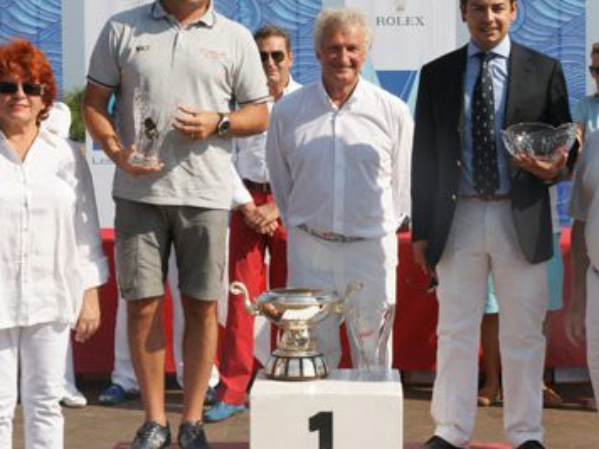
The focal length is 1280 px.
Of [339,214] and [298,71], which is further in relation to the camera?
[298,71]

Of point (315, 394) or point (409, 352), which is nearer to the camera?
point (315, 394)

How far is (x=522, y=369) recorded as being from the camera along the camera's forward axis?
4.15 m

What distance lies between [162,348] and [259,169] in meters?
1.83

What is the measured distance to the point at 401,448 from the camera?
12.3ft

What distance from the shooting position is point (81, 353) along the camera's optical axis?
680cm

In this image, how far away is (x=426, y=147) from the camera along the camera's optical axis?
14.0 feet

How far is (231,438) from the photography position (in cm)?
565

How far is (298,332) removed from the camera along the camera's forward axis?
12.9 ft

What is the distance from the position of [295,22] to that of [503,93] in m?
5.22

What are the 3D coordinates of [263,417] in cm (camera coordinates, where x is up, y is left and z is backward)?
(-57, 11, -373)

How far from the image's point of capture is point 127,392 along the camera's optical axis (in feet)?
21.4

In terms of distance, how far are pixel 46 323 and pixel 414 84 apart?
575cm

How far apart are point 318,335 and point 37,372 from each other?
108cm

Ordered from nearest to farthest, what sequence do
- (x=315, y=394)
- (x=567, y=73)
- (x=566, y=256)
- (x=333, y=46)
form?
(x=315, y=394) → (x=333, y=46) → (x=566, y=256) → (x=567, y=73)

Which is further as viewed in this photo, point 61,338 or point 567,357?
point 567,357

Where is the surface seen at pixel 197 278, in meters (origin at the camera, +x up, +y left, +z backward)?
(-0.18, 0.34, -4.23)

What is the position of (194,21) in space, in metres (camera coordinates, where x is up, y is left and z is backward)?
(0.66, 0.34, -4.13)

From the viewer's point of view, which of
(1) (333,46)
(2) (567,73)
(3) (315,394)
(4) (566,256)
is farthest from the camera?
(2) (567,73)

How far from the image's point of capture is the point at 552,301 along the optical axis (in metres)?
6.18

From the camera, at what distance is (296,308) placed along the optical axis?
392cm

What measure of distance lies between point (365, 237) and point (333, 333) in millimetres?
392

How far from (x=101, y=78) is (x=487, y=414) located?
9.33ft
